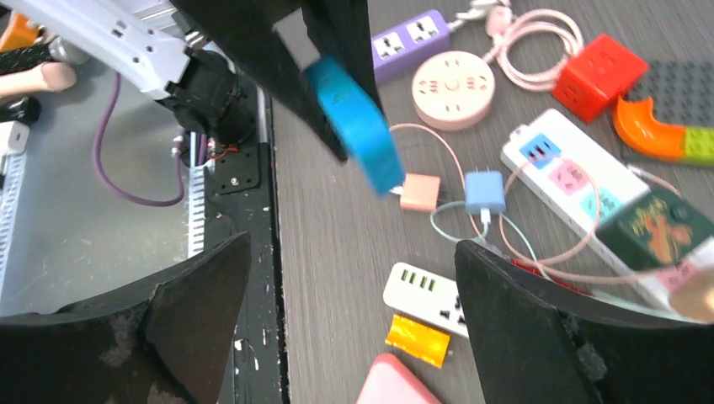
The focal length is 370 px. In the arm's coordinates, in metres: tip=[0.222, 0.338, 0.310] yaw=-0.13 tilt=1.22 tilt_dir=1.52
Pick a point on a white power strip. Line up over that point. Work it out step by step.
White power strip: at (420, 292)
Where the gripper would land: (407, 297)
Offset right in the image ~ 0.013 m
Offset up in the image ~ 0.005 m
Image right, in the arm's axes = (cos(yaw), sin(yaw)) = (cos(-0.13), sin(-0.13)) = (0.992, -0.130)
Image up, in the arm's axes = (-sin(yaw), cos(yaw)) = (0.130, 0.992)
Move = offset right * image right + offset up * image up = 0.013 * (0.992, -0.130) + 0.005 * (0.130, 0.992) = (0.014, 0.003) m
Goal = tip + move = (0.222, 0.338) + (0.014, 0.003) = (0.236, 0.341) m
Length of the move = sqrt(0.014**2 + 0.003**2) = 0.014 m
Already lined up (within 0.02 m)? 0.014 < 0.02, so yes
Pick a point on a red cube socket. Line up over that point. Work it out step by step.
Red cube socket: at (601, 73)
Where the gripper would land: (407, 297)
Offset right in the image ~ 0.219 m
Offset up in the image ~ 0.225 m
Image right, in the arm's axes = (cos(yaw), sin(yaw)) = (cos(-0.13), sin(-0.13)) = (0.992, -0.130)
Image up, in the arm's axes = (-sin(yaw), cos(yaw)) = (0.130, 0.992)
Move = offset right * image right + offset up * image up = 0.219 * (0.992, -0.130) + 0.225 * (0.130, 0.992) = (0.246, 0.195) m
Goal = tip + move = (0.222, 0.338) + (0.246, 0.195) = (0.468, 0.533) m
Length of the move = sqrt(0.246**2 + 0.195**2) = 0.314 m
Already lined up (within 0.02 m)? 0.314 >= 0.02, so no
